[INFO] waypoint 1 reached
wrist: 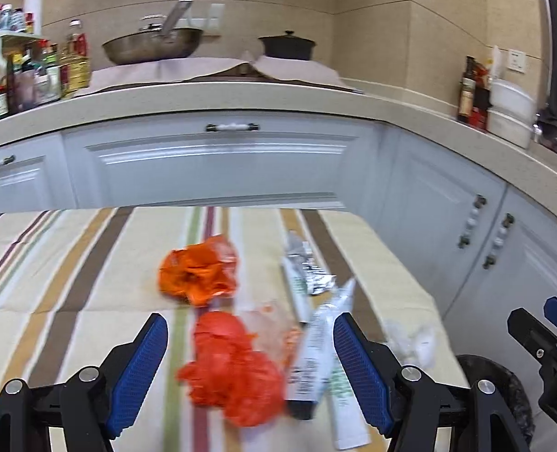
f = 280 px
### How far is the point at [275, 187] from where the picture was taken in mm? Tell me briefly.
Estimated at 711mm.

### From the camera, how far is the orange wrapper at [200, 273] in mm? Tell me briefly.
Depth: 221mm.

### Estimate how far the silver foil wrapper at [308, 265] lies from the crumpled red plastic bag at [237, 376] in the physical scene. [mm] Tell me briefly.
160mm

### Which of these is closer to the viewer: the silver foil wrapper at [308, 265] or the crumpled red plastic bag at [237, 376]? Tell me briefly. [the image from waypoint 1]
That would be the crumpled red plastic bag.

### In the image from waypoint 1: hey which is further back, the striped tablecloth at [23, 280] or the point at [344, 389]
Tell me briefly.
My answer is the striped tablecloth at [23, 280].

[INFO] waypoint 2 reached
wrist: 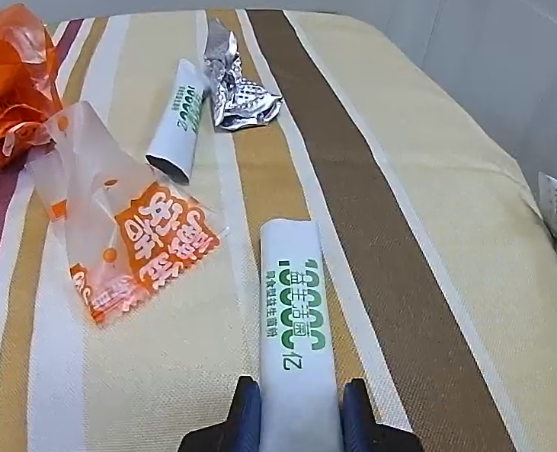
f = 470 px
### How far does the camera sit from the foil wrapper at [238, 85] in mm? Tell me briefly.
I'd say 223mm.

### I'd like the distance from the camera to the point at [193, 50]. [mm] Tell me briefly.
It's 286mm away.

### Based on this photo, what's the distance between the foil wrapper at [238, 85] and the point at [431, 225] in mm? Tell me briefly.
approx 114mm

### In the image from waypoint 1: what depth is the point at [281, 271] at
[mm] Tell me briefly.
Looks like 304mm.

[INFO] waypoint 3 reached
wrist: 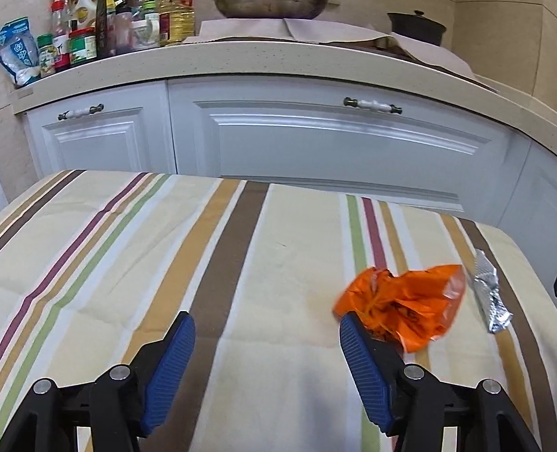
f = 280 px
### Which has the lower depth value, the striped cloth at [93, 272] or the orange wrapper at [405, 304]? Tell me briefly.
Should be the orange wrapper.

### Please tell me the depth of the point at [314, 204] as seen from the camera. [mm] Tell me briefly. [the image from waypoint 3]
Maybe 325mm.

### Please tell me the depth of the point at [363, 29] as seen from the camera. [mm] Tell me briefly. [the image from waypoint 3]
Estimated at 477mm.

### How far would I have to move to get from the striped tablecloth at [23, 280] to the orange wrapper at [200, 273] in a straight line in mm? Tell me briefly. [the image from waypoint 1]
Approximately 243mm.

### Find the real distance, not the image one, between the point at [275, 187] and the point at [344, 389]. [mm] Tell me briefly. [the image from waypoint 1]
About 578mm, straight-line.

